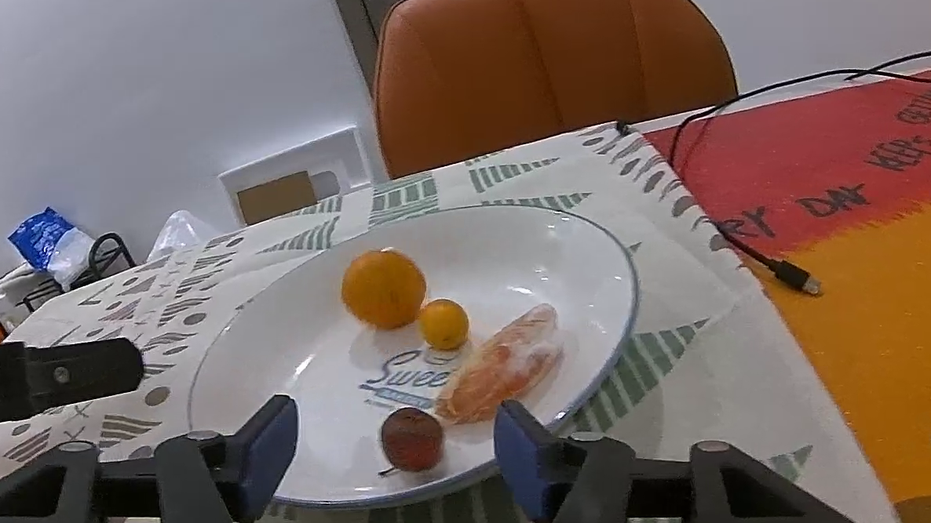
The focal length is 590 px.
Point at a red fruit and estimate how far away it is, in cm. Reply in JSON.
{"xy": [413, 436], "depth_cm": 20.6}
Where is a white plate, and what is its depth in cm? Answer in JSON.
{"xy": [500, 259], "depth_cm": 30.3}
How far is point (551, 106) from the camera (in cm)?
74.0
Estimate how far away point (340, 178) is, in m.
1.77
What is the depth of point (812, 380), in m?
0.17
